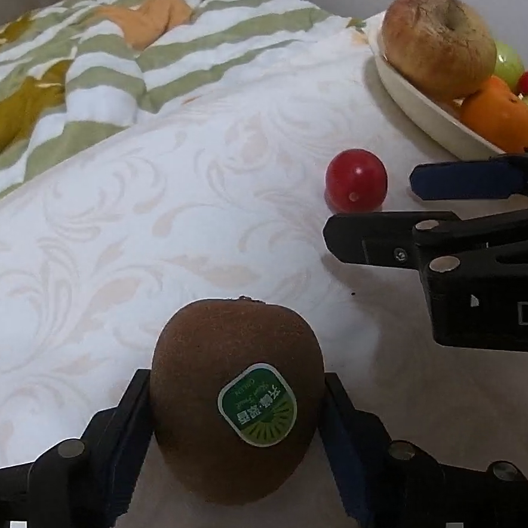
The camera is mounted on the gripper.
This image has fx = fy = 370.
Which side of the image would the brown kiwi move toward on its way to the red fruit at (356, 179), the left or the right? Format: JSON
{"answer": "right"}
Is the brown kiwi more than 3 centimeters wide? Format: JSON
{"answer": true}
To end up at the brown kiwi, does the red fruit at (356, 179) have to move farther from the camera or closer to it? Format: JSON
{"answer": "closer"}
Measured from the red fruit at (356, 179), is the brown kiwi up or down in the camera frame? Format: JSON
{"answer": "down"}
